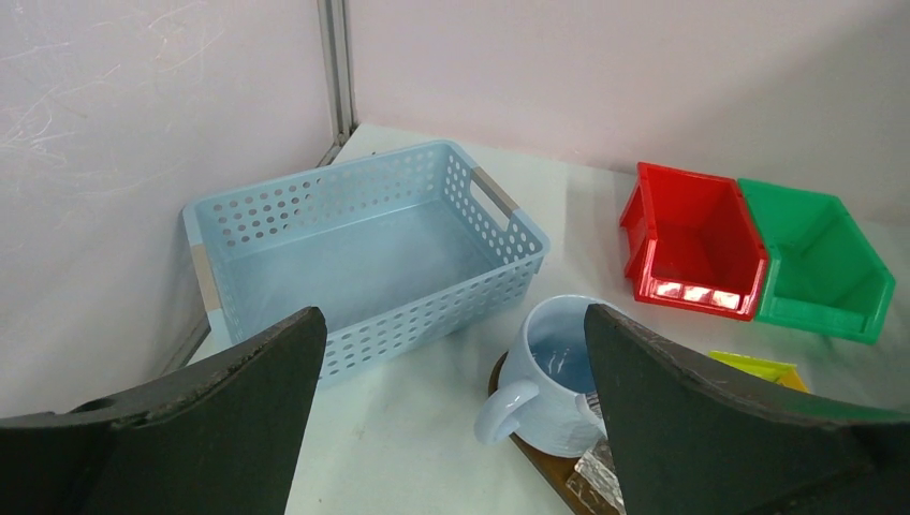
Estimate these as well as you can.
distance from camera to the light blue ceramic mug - 12.8 inches.
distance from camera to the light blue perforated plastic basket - 21.3 inches.
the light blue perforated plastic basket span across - 11.7 inches.
